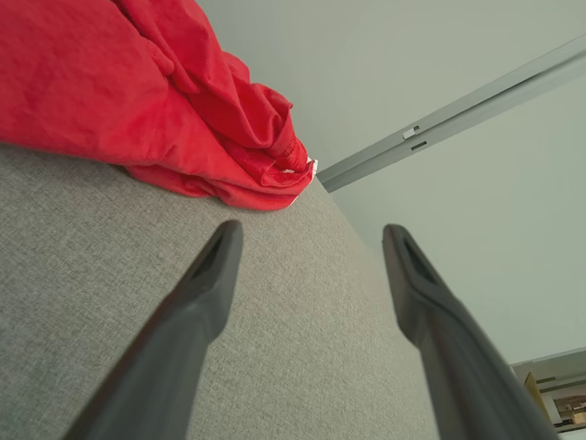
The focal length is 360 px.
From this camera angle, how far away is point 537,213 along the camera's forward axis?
76.7 cm

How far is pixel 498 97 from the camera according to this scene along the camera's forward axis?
0.634m

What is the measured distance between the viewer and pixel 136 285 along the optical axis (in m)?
0.171

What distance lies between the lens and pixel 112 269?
0.164 meters

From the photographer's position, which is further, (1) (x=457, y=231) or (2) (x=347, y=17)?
(1) (x=457, y=231)

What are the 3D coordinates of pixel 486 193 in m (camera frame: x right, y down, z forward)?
(0.427, -0.059, 0.755)

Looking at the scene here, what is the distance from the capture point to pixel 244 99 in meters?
0.238

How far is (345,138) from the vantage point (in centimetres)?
72.4

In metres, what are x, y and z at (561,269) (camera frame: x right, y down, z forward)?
(0.684, 0.125, 0.855)

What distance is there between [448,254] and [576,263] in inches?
12.55

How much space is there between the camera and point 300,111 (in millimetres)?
693

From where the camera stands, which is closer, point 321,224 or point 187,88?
point 187,88

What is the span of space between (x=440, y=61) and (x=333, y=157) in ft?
0.897

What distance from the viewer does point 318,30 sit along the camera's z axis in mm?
578

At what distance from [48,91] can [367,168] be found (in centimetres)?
67.8

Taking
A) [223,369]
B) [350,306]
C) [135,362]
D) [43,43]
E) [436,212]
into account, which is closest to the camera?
[135,362]

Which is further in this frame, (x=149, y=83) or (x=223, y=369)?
(x=223, y=369)

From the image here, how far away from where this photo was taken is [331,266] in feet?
1.162

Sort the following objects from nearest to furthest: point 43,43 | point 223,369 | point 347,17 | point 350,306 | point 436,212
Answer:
point 43,43
point 223,369
point 350,306
point 347,17
point 436,212

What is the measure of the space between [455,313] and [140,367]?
66 mm

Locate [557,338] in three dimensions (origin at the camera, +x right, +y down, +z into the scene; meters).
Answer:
(0.806, 0.362, 1.023)

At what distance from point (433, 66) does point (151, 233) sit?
60.3 cm

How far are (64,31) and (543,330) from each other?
1.276 meters
